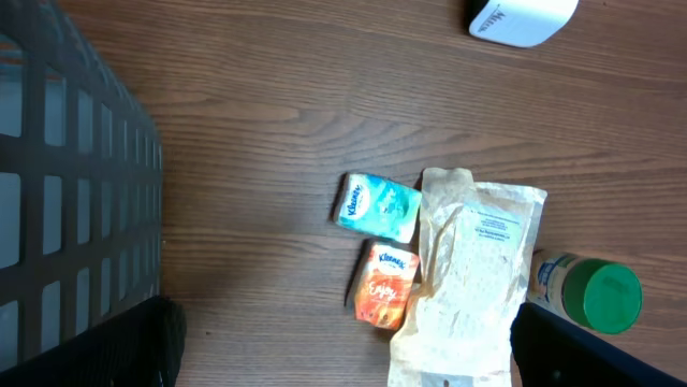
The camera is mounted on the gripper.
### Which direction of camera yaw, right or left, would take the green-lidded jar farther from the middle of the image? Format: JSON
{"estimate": "left"}

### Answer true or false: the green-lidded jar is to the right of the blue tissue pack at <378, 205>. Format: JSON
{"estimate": "true"}

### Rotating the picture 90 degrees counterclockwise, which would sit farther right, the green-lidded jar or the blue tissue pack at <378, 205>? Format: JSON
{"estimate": "the green-lidded jar"}

